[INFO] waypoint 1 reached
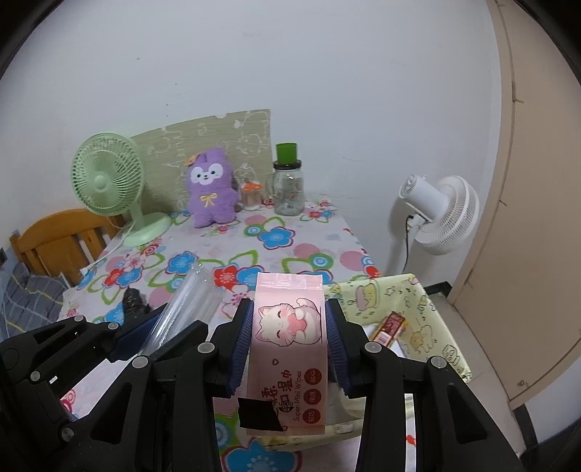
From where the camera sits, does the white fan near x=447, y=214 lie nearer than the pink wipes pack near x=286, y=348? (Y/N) N.
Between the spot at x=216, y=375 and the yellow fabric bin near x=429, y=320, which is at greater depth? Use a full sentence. Comparing the spot at x=216, y=375 with the yellow fabric bin near x=429, y=320, the object at greater depth is the yellow fabric bin near x=429, y=320.
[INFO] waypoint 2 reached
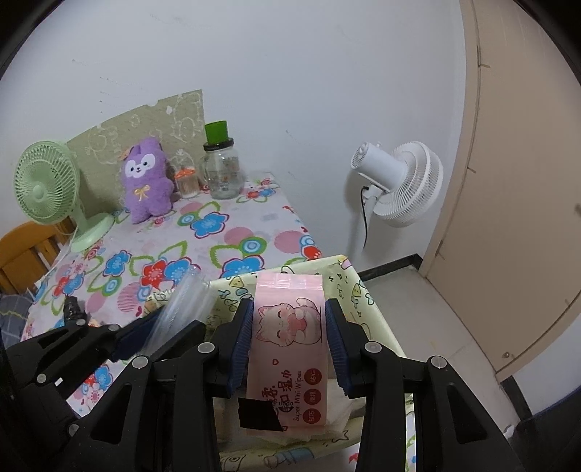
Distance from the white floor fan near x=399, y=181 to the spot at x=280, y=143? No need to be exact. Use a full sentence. distance from the spot at x=280, y=143 to the white floor fan near x=399, y=181 is roughly 367 millimetres
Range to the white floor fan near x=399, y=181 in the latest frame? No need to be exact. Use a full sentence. Measured from the camera, the white floor fan near x=399, y=181 in the latest frame is 572 millimetres away.
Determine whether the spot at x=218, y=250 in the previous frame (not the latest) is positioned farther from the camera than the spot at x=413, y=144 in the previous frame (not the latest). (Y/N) N.
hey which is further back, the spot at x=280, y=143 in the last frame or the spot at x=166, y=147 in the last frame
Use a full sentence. Between the spot at x=280, y=143 in the last frame and the spot at x=166, y=147 in the last frame, the greater distance from the camera belongs to the spot at x=280, y=143 in the last frame.
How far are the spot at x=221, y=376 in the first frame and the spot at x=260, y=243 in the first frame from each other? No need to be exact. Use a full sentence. The actual distance between the spot at x=221, y=376 in the first frame and the spot at x=260, y=243 in the first frame is close to 430 millimetres.
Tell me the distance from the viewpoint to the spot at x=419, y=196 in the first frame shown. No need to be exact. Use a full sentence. The spot at x=419, y=196 in the first frame shown appears at a camera distance of 579 millimetres.
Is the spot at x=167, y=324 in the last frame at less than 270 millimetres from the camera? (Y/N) Y.
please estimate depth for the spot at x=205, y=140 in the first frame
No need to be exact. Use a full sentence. The z-distance from the camera to the spot at x=205, y=140 in the first frame is 567 millimetres.
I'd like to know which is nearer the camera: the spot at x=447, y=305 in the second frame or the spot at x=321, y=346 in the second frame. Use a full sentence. The nearer to the camera, of the spot at x=447, y=305 in the second frame and the spot at x=321, y=346 in the second frame, is the spot at x=321, y=346 in the second frame.
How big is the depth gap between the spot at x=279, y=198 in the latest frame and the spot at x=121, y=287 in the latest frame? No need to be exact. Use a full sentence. The extra depth of the spot at x=279, y=198 in the latest frame over the spot at x=121, y=287 in the latest frame is 194 millimetres.
